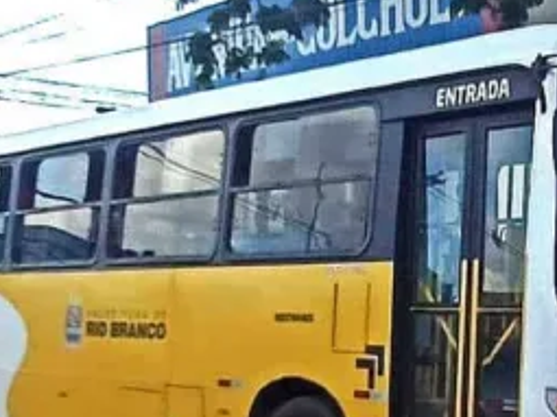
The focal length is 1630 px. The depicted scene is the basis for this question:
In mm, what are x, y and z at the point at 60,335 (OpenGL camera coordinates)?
(-1740, -1011, -13061)

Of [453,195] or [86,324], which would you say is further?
[86,324]

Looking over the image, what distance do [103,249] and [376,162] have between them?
3.27 m

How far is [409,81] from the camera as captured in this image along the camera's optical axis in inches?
391

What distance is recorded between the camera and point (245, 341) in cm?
1085

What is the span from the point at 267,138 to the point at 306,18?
10.6 meters

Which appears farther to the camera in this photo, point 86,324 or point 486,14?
point 486,14

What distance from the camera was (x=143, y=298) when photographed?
12037mm

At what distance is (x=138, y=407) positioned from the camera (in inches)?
473

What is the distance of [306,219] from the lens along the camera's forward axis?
10.5 m

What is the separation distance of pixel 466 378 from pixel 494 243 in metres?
0.79

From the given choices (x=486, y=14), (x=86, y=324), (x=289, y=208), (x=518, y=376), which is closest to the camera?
(x=518, y=376)

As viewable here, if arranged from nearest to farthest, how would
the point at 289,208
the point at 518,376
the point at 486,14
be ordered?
the point at 518,376 → the point at 289,208 → the point at 486,14

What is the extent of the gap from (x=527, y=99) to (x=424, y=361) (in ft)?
5.53

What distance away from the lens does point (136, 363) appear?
476 inches

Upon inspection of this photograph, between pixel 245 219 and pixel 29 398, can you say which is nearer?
pixel 245 219

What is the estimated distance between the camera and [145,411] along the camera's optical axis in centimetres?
1193

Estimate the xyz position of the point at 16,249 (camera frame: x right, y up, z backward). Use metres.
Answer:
(-2.22, -0.35, -13.91)

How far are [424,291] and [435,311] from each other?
16cm

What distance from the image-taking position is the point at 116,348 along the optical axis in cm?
1234

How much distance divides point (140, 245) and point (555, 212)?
4.22m

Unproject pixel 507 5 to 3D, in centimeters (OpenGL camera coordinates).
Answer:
(272, 241, -1925)

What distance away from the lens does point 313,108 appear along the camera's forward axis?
10.7 m
